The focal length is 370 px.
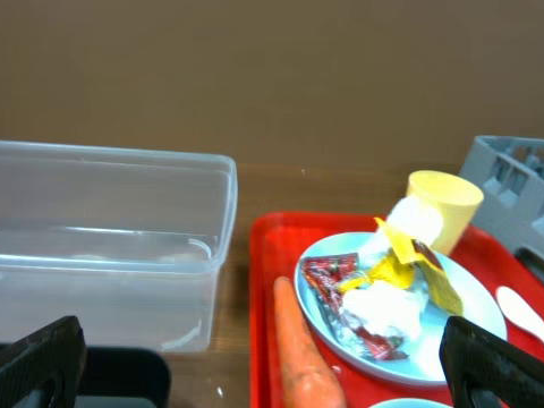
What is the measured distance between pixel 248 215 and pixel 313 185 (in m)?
0.142

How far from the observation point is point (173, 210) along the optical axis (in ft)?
1.331

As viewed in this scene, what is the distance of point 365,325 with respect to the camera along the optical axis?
0.280m

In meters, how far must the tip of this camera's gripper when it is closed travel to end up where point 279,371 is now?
0.206

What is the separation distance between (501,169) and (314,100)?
0.279 metres

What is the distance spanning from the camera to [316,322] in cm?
30.5

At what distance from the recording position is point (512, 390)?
0.069m

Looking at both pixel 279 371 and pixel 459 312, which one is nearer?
pixel 279 371

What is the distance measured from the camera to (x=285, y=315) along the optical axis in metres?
0.301

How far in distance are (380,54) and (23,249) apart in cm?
53.5

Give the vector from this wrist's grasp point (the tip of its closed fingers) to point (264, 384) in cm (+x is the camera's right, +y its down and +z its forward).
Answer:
(-0.3, 9.8, 17.2)

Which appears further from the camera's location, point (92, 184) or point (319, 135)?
point (319, 135)

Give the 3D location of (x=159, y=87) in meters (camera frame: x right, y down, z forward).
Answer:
(-0.173, -0.178, 0.561)

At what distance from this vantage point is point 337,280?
13.01 inches

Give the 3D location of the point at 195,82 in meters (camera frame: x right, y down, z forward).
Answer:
(-0.117, -0.186, 0.561)

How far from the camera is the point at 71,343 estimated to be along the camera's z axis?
0.290 feet

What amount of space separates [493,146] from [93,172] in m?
0.528

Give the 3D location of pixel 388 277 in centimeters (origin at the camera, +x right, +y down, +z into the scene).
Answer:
(10.0, 6.3, 31.7)

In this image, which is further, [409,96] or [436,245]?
[409,96]

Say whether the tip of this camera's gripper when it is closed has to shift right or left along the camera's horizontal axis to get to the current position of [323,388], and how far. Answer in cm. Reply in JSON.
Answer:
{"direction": "right", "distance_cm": 3.4}

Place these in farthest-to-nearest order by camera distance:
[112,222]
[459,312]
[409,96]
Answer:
[409,96], [112,222], [459,312]

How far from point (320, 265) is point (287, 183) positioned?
0.779 ft

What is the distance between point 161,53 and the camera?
540mm

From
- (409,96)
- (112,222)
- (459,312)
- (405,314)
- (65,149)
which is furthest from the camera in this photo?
(409,96)

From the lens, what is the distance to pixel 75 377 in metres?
0.090

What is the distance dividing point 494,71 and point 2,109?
77.2 cm

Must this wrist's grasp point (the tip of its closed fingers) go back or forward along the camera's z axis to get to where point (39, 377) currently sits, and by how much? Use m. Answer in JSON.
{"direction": "back", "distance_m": 0.019}
